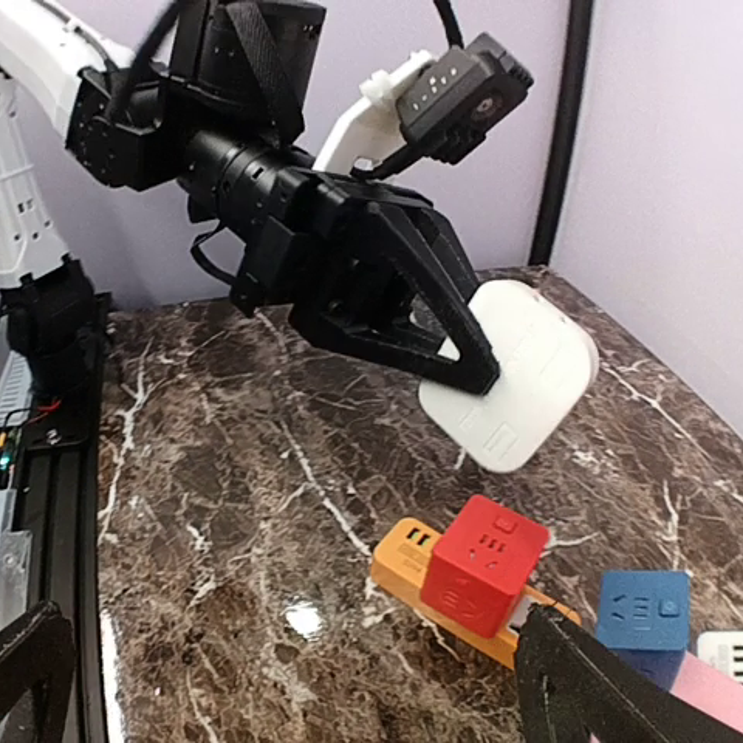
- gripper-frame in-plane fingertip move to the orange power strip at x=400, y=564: right: 2.9 inches, then down: 7.4 inches
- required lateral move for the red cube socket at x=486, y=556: right
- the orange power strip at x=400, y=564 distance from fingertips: 11.1 inches
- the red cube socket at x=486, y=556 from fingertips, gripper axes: right: 4.4 inches, then down: 5.3 inches, then forward: 6.0 inches
